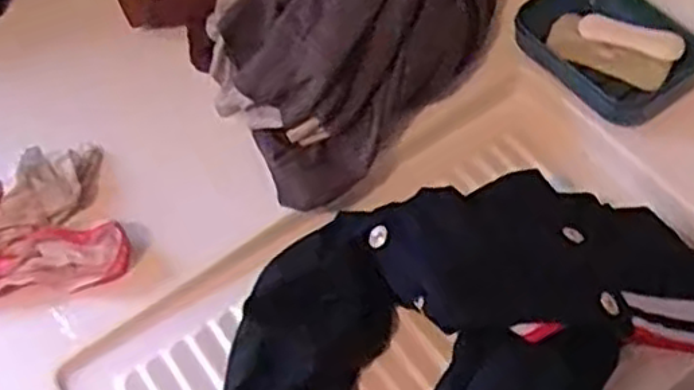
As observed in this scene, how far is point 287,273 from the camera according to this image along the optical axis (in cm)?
54.2

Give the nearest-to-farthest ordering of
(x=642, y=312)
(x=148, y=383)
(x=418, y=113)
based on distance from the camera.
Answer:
(x=642, y=312) → (x=148, y=383) → (x=418, y=113)

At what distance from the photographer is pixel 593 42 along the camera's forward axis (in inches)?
24.10

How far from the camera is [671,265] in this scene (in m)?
0.541

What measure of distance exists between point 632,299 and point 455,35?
232 millimetres

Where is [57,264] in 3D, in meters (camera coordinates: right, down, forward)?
(-0.193, 0.046, 0.579)

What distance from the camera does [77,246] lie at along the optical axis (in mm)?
585

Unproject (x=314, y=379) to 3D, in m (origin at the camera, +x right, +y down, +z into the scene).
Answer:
(-0.019, 0.111, 0.510)

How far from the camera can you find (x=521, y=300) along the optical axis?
20.13 inches

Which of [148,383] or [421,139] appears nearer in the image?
[148,383]

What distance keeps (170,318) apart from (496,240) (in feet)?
0.731

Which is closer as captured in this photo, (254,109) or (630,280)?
(630,280)

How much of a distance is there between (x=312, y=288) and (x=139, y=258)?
0.134 meters

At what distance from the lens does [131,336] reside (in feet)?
1.848

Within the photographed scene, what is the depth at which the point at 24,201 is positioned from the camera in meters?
0.592

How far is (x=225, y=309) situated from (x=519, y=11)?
31.1cm

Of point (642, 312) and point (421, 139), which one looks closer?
point (642, 312)

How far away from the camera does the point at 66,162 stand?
0.602 m

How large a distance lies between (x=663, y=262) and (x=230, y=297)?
0.950ft

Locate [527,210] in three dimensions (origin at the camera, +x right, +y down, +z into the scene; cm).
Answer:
(11.7, 1.0, 53.4)

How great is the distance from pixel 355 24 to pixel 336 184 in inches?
4.42

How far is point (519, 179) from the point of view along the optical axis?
54.2 cm

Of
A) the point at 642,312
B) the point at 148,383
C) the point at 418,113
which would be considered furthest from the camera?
the point at 418,113
